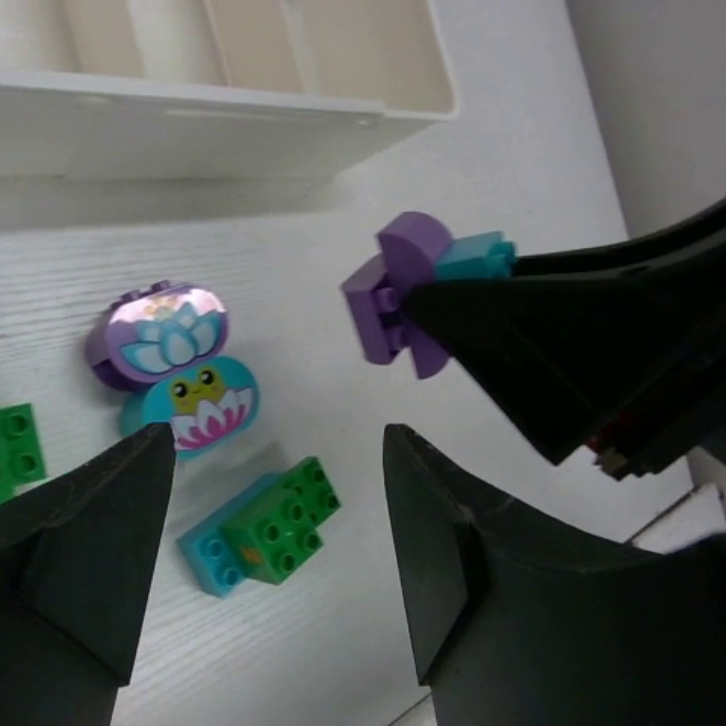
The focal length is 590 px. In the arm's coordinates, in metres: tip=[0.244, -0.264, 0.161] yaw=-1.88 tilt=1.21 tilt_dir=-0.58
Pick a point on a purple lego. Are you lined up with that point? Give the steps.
Purple lego: at (162, 328)
Where the gripper would land if lowered straight down: (104, 473)
Offset right in the image ≈ 0.012 m
Offset up in the image ≈ 0.064 m
Image right, in the arm's axes = (cos(yaw), sin(yaw)) = (cos(-1.88), sin(-1.88)) = (-0.304, -0.953)
Image up, in the arm's axes = (-sin(yaw), cos(yaw)) = (0.953, -0.304)
Move = offset right * image right + offset up * image up = 0.012 * (-0.304, -0.953) + 0.064 * (0.953, -0.304) = (0.057, -0.031) m
Target = tip + move = (0.244, -0.264) + (0.057, -0.031) = (0.301, -0.295) m
Length of the move = sqrt(0.057^2 + (-0.031)^2) = 0.065 m
Lined up (within 0.02 m)? 0.065 >= 0.02, so no
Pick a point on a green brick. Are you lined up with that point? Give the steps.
Green brick: at (273, 536)
Where the gripper would land if lowered straight down: (104, 473)
Offset right in the image ≈ 0.065 m
Offset up in the image ≈ -0.029 m
Image right, in the arm's axes = (cos(yaw), sin(yaw)) = (cos(-1.88), sin(-1.88)) = (-0.304, -0.953)
Image up, in the arm's axes = (-sin(yaw), cos(yaw)) = (0.953, -0.304)
Move = offset right * image right + offset up * image up = 0.065 * (-0.304, -0.953) + (-0.029) * (0.953, -0.304) = (-0.047, -0.053) m
Target = tip + move = (0.244, -0.264) + (-0.047, -0.053) = (0.197, -0.317) m
Length of the move = sqrt((-0.047)^2 + (-0.053)^2) = 0.071 m
Lined up (within 0.02 m)? 0.071 >= 0.02, so no
